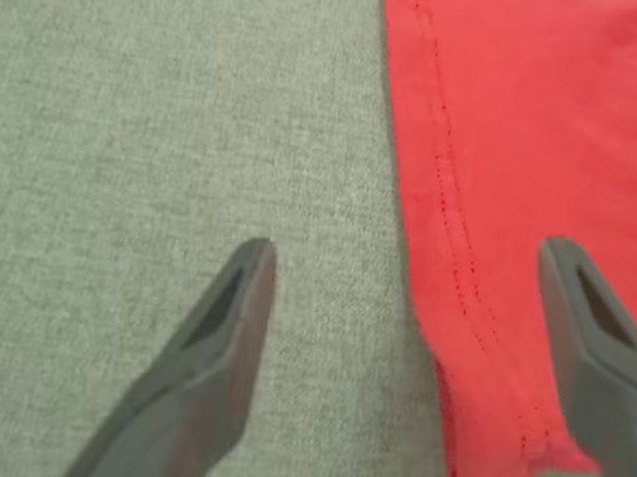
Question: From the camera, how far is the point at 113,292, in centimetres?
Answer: 15.1 centimeters

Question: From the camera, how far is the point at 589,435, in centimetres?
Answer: 8.3 centimeters

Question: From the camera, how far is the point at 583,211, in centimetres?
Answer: 18.2 centimeters

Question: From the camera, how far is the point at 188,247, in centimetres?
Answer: 15.9 centimeters

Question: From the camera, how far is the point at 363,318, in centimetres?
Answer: 15.7 centimeters

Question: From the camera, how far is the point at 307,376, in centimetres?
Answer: 14.9 centimeters

